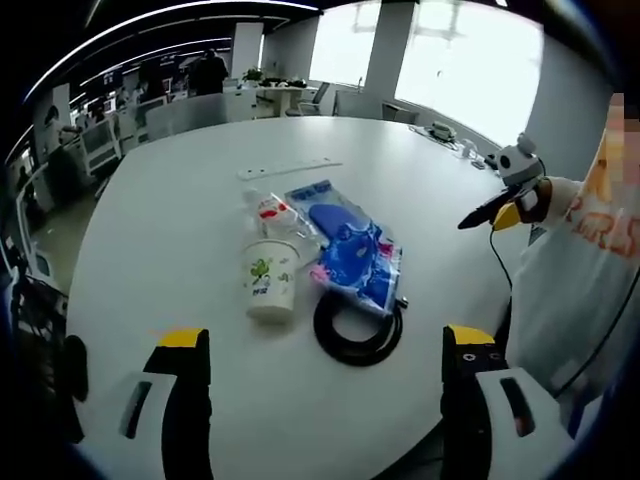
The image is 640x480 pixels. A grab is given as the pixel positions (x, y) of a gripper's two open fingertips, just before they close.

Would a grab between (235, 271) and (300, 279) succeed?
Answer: Yes

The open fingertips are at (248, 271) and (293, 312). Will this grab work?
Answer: No

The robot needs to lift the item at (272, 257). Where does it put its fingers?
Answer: [[234, 283], [304, 282]]

